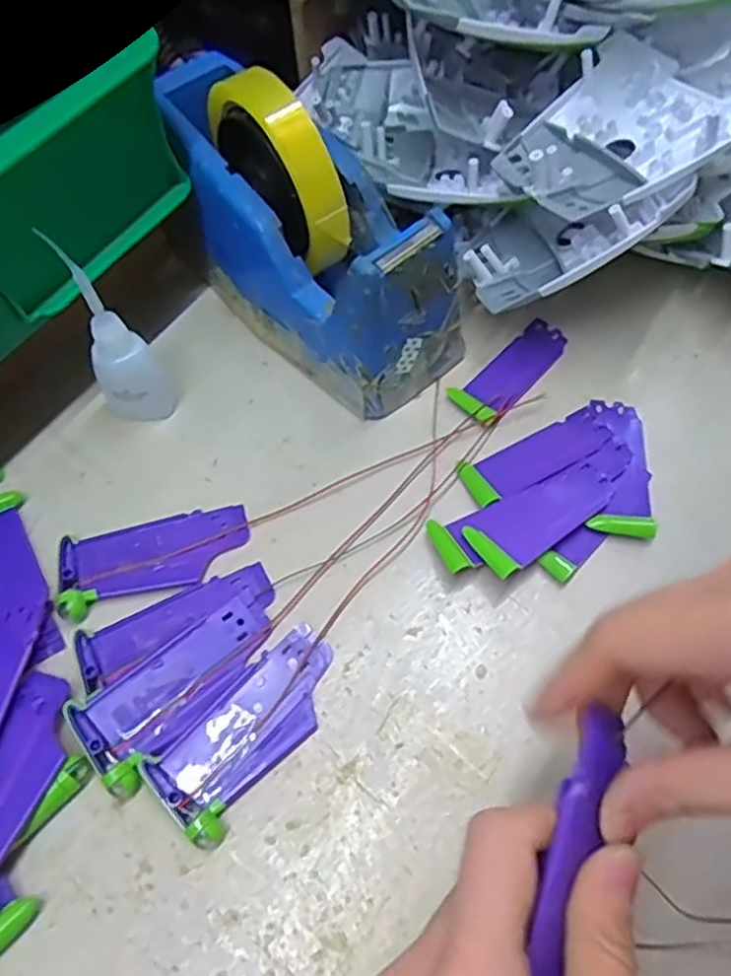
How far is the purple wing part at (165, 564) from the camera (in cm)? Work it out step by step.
Opposite edges: (58, 580), (249, 540)
Physical size ≈ 9.3 cm
Size in pixels = √((249 − 58)² + (580 − 540)²) = 195 px
Focal length ≈ 690 px
Depth = focal length × physical size / size in pixels = 690 × 9.3 / 195 = 32.9 cm
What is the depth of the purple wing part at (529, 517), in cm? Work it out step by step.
Opposite edges: (475, 554), (610, 481)
Physical size ≈ 7.3 cm
Size in pixels = √((610 − 475)² + (554 − 481)²) = 153 px
Depth = focal length × physical size / size in pixels = 690 × 7.3 / 153 = 32.9 cm
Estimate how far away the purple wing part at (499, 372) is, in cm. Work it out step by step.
Opposite edges: (463, 411), (561, 333)
Physical size ≈ 6.9 cm
Size in pixels = √((561 − 463)² + (411 − 333)²) = 125 px
Depth = focal length × physical size / size in pixels = 690 × 6.9 / 125 = 38.1 cm
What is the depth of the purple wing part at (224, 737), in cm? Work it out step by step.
Opposite edges: (161, 802), (332, 651)
Physical size ≈ 9.6 cm
Size in pixels = √((332 − 161)² + (802 − 651)²) = 228 px
Depth = focal length × physical size / size in pixels = 690 × 9.6 / 228 = 29.1 cm
